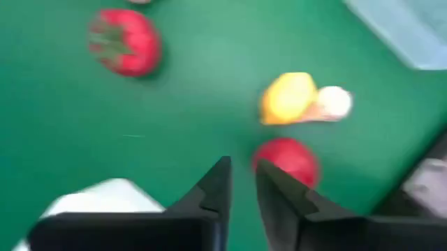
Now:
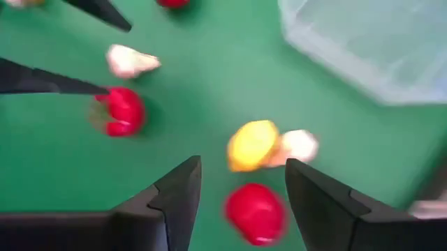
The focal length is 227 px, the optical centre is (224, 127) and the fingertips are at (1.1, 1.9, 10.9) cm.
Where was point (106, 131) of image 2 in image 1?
[116, 66]
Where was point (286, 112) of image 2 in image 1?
[317, 67]
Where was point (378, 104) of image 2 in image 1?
[407, 67]
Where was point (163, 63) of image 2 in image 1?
out of view
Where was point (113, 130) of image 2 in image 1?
[126, 65]
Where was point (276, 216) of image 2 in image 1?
[310, 169]
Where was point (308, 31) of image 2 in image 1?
out of view
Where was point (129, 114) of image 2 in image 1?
[147, 46]
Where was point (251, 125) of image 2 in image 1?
[290, 76]
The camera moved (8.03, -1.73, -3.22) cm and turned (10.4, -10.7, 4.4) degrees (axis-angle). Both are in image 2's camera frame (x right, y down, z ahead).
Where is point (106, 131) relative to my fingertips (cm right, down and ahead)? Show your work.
In image 1: (116, 66)
Lens distortion: small
Without the rotation = (116, 66) rotated by (-10.4, 10.7, -4.4) degrees = (164, 117)
Disparity in x = 164 - 106 = 58 px
Pixels from centre = 164 - 224 = -60 px
Depth = (focal length * move right - pixels from centre * move ahead) / disparity = (227 * 8.03 - (-60) * (-3.22)) / 58 = (1822.81 - 193.2) / 58 = 1629.61 / 58 = 28.1 cm
Right of the camera = (x - centre x) * depth / focal length = (106 - 224) * 28.1 / 227 = -14.6 cm
Down from the camera = (y - centre y) * depth / focal length = (131 - 127) * 28.1 / 227 = 0.5 cm
Offset = (right, down, depth) - fingertips = (-14.6, 0.5, 28.1) - (1.1, 1.9, 10.9) = (-15.7, -1.4, 17.2) cm
Between the fingers? no
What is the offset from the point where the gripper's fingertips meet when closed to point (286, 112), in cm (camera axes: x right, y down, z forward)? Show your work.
In image 1: (317, 67)
Lens distortion: small
Without the rotation = (317, 67) rotated by (-10.4, 10.7, -4.4) degrees = (363, 97)
Disparity in x = 363 - 286 = 77 px
Pixels from centre = 363 - 224 = 139 px
Depth = (focal length * move right - pixels from centre * move ahead) / disparity = (227 * 8.03 - 139 * (-3.22)) / 77 = (1822.81 - (-447.58)) / 77 = 2270.39 / 77 = 29.5 cm
Right of the camera = (x - centre x) * depth / focal length = (286 - 224) * 29.5 / 227 = 8.1 cm
Down from the camera = (y - centre y) * depth / focal length = (112 - 127) * 29.5 / 227 = -1.9 cm
Offset = (right, down, depth) - fingertips = (8.1, -1.9, 29.5) - (1.1, 1.9, 10.9) = (7.0, -3.8, 18.6) cm
Between the fingers? no
